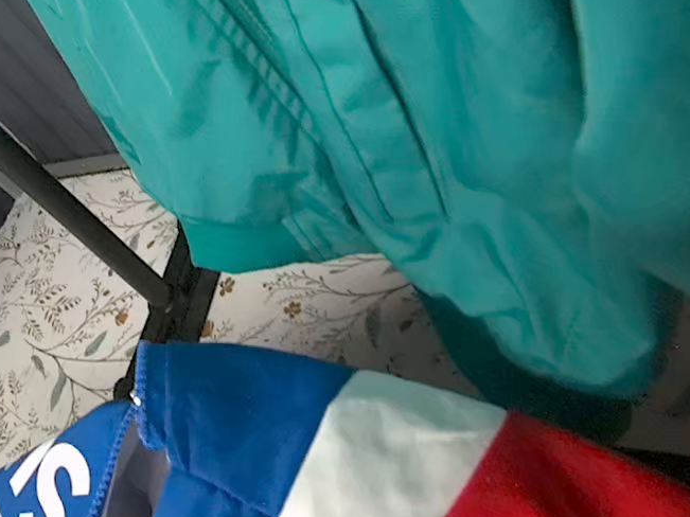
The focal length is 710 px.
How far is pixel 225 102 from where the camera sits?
30.4 cm

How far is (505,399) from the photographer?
12.95 inches

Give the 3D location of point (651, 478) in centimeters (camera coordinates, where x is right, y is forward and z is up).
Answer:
(8.7, 25.8, -6.1)

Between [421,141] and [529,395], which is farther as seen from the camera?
[529,395]

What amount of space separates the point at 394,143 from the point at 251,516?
12.5 centimetres

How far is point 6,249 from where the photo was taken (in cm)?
80.7

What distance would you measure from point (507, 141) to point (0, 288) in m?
0.71

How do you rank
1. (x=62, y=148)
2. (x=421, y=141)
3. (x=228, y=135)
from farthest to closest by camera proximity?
(x=62, y=148) > (x=228, y=135) > (x=421, y=141)

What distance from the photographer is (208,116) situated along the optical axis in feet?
1.02

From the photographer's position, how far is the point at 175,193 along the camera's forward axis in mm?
373

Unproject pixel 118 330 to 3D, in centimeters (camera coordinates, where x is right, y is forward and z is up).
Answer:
(-21.4, 64.6, -6.3)

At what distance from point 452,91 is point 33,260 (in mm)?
672

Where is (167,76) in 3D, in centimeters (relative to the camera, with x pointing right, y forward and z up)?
(-7.7, 29.8, 7.4)

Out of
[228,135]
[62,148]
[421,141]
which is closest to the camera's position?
[421,141]

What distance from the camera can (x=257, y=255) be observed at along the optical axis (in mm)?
399

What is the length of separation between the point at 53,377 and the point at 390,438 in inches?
20.00

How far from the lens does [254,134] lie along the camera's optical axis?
315 millimetres

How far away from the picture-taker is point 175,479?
228 mm

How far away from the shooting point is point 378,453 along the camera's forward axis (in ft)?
0.78

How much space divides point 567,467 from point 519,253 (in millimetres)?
63

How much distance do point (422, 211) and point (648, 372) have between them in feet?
0.29

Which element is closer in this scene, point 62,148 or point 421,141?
point 421,141
